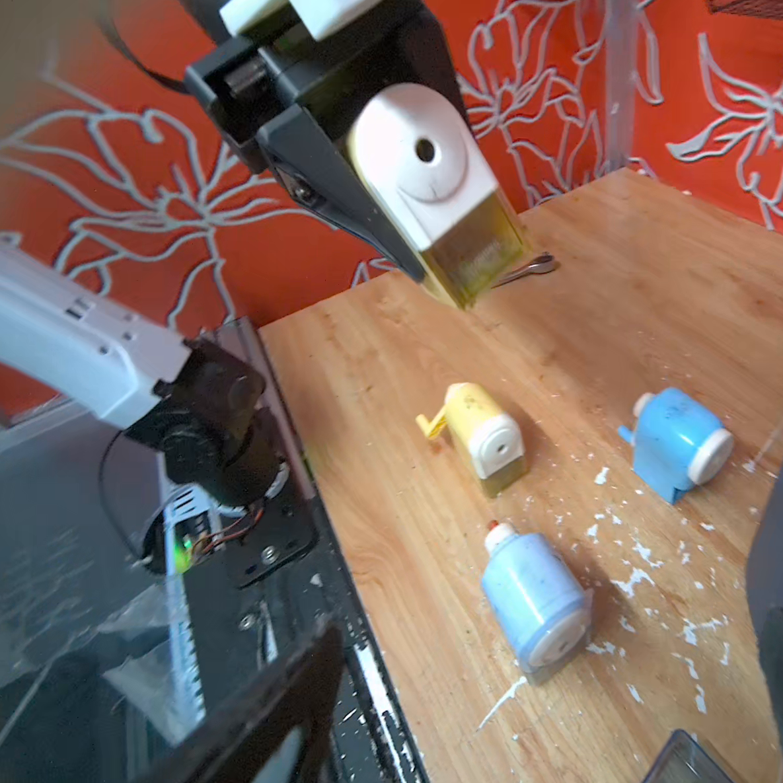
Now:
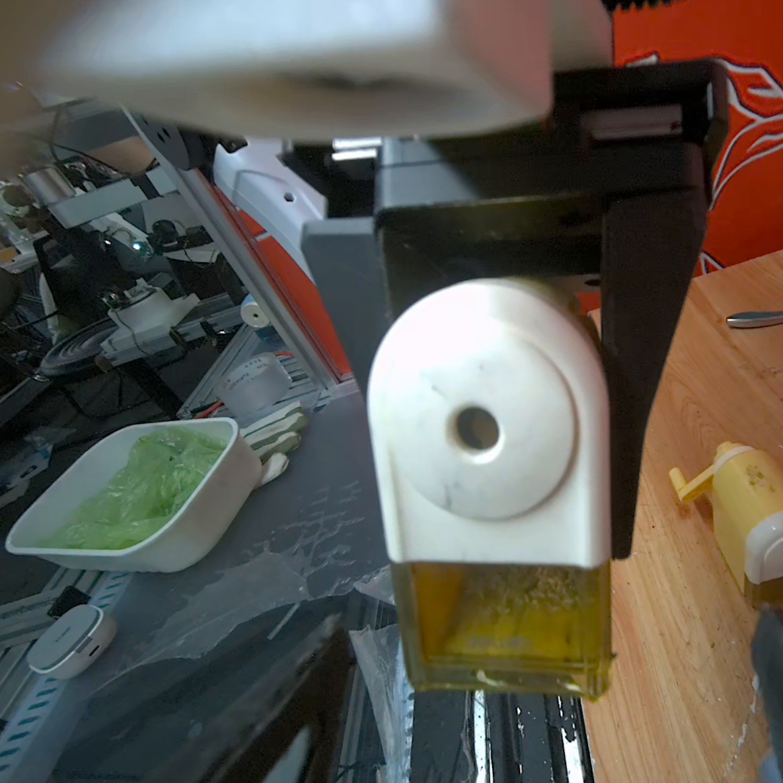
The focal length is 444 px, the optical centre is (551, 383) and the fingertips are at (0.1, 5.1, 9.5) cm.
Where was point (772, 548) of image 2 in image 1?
[485, 448]
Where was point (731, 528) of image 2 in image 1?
[462, 445]
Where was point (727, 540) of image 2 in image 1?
[464, 456]
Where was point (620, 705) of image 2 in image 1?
[400, 605]
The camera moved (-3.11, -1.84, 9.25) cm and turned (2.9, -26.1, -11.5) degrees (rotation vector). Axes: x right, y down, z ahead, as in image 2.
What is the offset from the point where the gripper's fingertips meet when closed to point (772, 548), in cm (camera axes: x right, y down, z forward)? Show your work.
Match in image 1: (485, 448)
Lens distortion: small
Without the rotation = (485, 448) rotated by (-2.9, 26.1, 11.5) degrees = (676, 480)
Disparity in x = 676 - 772 = -96 px
Pixels from centre = 676 - 551 = 125 px
Depth = (focal length * move right - pixels from centre * move ahead) / disparity = (444 * (-3.11) - 125 * 9.25) / (-96) = (-1380.84 - 1156.25) / (-96) = -2537.09 / (-96) = 26.4 cm
Right of the camera ~ 13.2 cm
Down from the camera ~ 9.2 cm
Offset = (right, down, depth) - fingertips = (13.2, 9.2, 26.4) - (0.1, 5.1, 9.5) = (13.1, 4.1, 16.9) cm
If I closed now, would that point be between the fingertips? no
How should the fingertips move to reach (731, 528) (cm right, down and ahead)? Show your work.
Match in image 1: (462, 445)
Lens distortion: small
Without the rotation = (462, 445) rotated by (-2.9, 26.1, 11.5) degrees = (653, 470)
Disparity in x = 653 - 731 = -78 px
Pixels from centre = 653 - 551 = 102 px
Depth = (focal length * move right - pixels from centre * move ahead) / disparity = (444 * (-3.11) - 102 * 9.25) / (-78) = (-1380.84 - 943.5) / (-78) = -2324.34 / (-78) = 29.8 cm
Right of the camera ~ 12.1 cm
Down from the camera ~ 9.1 cm
Offset = (right, down, depth) - fingertips = (12.1, 9.1, 29.8) - (0.1, 5.1, 9.5) = (12.0, 4.0, 20.3) cm
If I closed now, would that point be between the fingertips? no
